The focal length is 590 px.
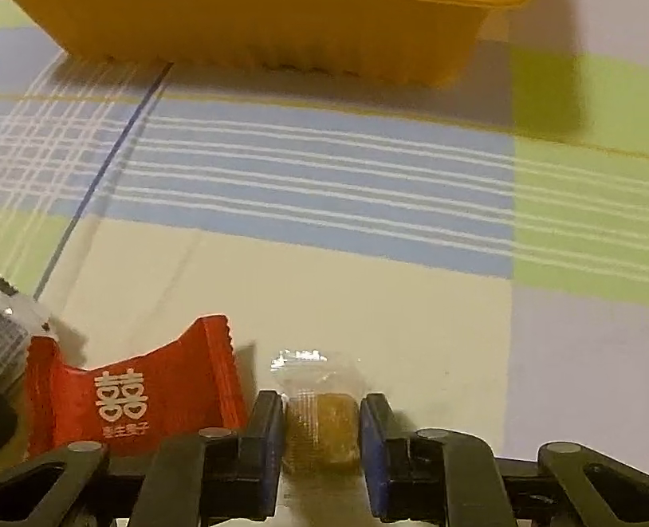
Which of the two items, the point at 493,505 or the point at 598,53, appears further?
the point at 598,53

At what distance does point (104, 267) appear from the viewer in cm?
21.7

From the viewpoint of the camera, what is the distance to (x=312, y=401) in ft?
0.455

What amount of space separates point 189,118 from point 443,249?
13.3 centimetres

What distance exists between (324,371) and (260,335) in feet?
0.166

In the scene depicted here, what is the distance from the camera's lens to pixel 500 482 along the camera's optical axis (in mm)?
78

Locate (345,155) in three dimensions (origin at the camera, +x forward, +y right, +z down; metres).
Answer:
(0.240, 0.009, -0.044)

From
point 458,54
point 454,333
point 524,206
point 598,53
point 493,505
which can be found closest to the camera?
point 493,505

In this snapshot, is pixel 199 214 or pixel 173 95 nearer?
pixel 199 214

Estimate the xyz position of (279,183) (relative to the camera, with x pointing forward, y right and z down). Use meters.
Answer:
(0.234, -0.018, -0.031)

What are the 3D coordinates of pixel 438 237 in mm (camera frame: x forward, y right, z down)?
(213, 41, -9)

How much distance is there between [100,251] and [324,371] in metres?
0.118

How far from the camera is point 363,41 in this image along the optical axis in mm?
241

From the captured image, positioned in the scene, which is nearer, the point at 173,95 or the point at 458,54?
the point at 458,54

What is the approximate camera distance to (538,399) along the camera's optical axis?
17.3 cm

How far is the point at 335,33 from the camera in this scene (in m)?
0.239

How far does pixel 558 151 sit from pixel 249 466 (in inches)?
7.75

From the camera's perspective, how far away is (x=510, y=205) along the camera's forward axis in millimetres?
219

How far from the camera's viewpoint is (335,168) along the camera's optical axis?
23.7cm

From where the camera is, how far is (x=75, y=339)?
0.652ft

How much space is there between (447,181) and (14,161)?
20.2 cm

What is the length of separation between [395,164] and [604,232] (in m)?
0.087

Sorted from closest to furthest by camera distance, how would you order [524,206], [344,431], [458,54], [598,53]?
[344,431] < [524,206] < [458,54] < [598,53]
